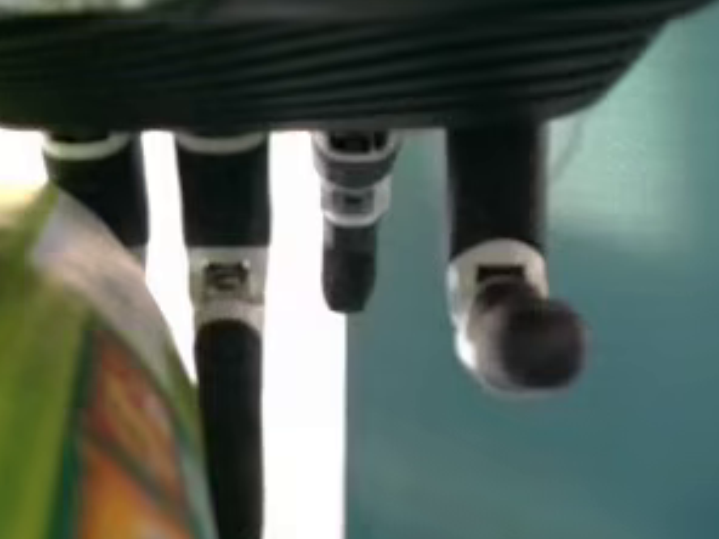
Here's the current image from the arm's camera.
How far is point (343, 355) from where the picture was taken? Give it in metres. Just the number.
0.572
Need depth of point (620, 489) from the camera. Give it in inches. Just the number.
21.5
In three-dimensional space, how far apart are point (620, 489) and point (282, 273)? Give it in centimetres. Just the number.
25.2
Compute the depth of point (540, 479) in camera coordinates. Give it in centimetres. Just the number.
55.0
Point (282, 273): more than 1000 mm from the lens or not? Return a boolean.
False
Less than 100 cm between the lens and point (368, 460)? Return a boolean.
True
